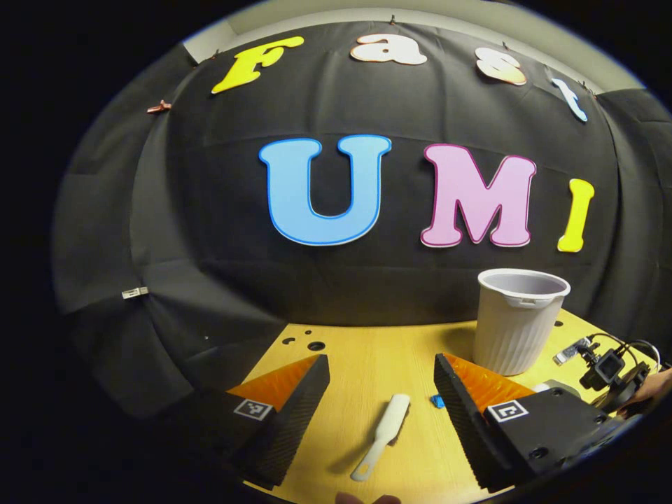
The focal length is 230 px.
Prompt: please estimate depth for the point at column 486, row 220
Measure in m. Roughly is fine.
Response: 0.44

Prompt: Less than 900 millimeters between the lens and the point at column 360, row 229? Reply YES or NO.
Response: YES

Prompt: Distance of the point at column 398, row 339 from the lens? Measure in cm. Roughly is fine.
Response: 53

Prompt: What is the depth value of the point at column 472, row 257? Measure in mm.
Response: 481

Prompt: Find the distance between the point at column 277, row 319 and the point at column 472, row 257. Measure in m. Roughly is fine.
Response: 0.57

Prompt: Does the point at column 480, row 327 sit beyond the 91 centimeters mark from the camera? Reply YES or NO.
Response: NO

